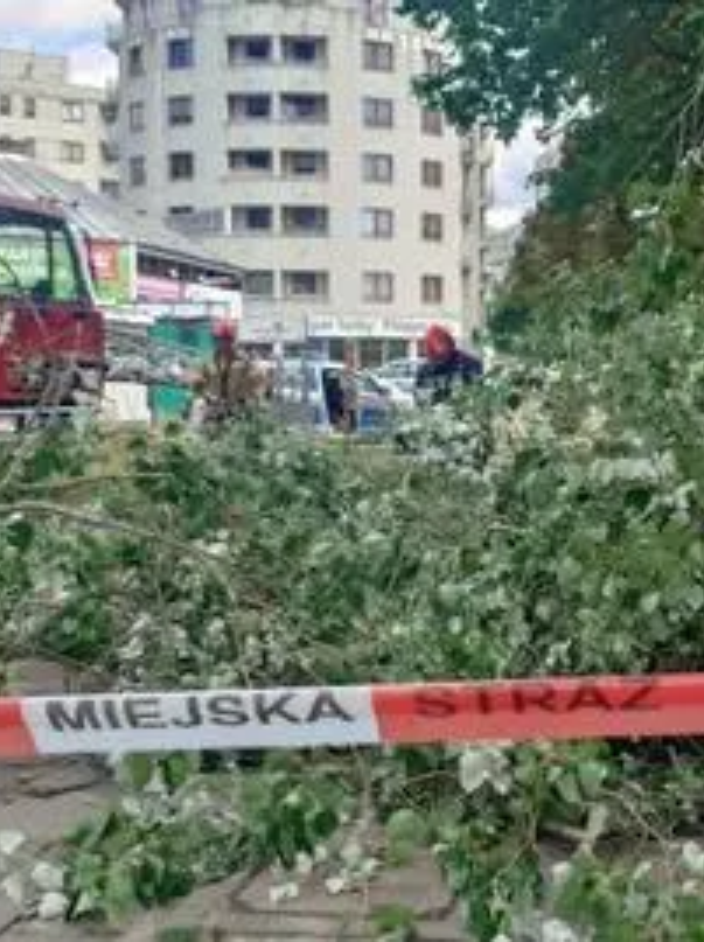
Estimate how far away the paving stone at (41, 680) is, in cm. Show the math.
Edge pixels: (5, 679), (70, 675)
Actual size ≈ 24.4 cm
Apparent size = √((70 − 5)² + (679 − 675)²) = 65 px
Focal length ≈ 1630 px
Distance from the camera = focal length × actual size / apparent size = 1630 × 24.4 / 65 = 611.9 cm
